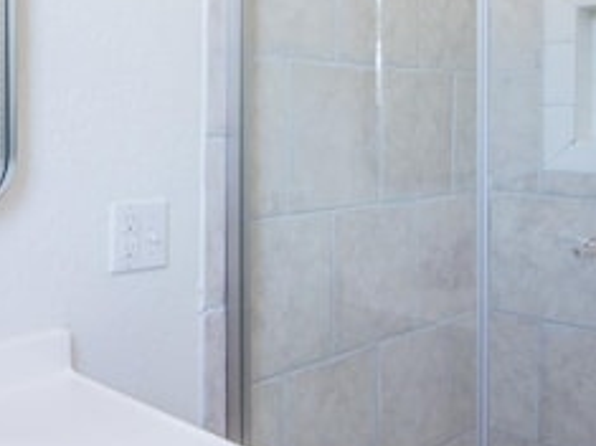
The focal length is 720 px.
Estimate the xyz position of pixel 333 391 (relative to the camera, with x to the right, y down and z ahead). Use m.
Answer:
(0.06, 0.33, 1.51)

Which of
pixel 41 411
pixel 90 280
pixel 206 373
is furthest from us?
pixel 206 373

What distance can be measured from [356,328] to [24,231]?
2.40 ft

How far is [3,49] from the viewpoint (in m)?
0.96

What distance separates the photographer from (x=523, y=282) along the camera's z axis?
5.04 feet

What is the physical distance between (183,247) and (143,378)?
232 mm

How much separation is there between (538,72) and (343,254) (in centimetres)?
51

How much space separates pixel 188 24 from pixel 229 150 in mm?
238

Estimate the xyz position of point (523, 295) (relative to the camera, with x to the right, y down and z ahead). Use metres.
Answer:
(0.44, 0.14, 1.54)

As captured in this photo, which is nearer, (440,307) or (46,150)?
(46,150)

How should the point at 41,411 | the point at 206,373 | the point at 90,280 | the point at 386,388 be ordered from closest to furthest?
the point at 41,411, the point at 90,280, the point at 206,373, the point at 386,388

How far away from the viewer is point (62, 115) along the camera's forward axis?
1050mm

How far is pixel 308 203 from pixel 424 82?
12.8 inches

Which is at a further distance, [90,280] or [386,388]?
[386,388]

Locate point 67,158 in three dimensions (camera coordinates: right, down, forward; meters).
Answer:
(-0.36, -0.10, 1.06)

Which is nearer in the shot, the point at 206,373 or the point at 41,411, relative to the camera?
the point at 41,411

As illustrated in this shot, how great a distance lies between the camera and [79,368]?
1.12 meters

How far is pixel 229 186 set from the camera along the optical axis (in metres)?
1.31

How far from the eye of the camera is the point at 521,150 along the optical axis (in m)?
1.44

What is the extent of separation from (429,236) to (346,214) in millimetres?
169

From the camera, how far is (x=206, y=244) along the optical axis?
1291mm

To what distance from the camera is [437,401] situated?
5.08 feet

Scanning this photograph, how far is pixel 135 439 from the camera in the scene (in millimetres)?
872
